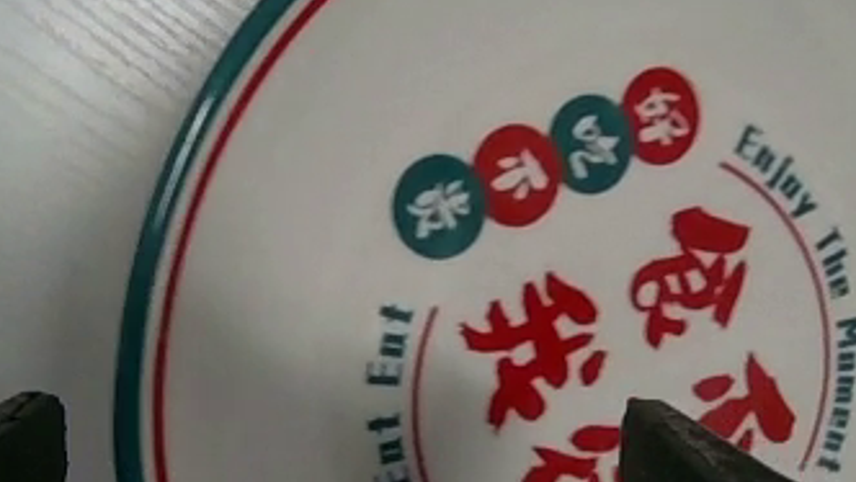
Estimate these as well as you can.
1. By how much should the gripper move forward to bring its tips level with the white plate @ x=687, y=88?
7.6 centimetres.
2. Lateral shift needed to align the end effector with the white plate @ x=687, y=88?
Right by 6.6 centimetres.
